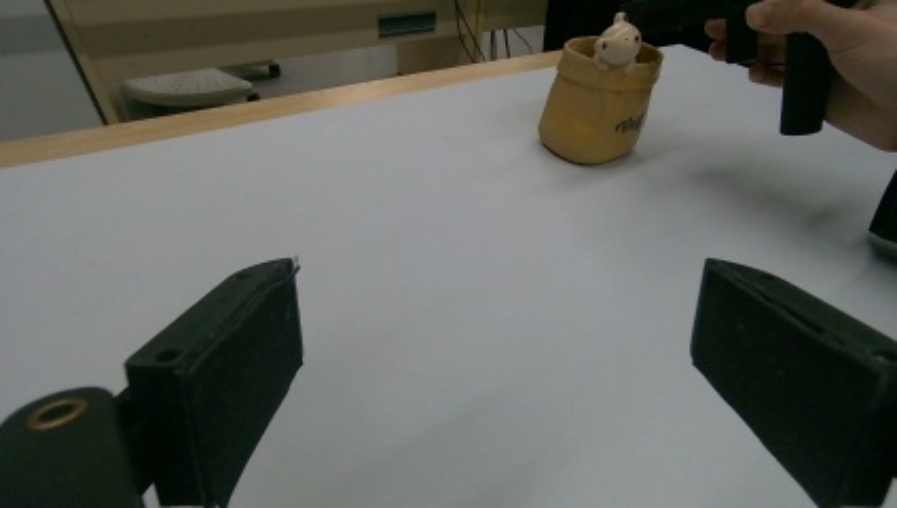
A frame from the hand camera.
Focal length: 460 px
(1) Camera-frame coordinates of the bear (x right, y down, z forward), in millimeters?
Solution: (110, -139, 296)
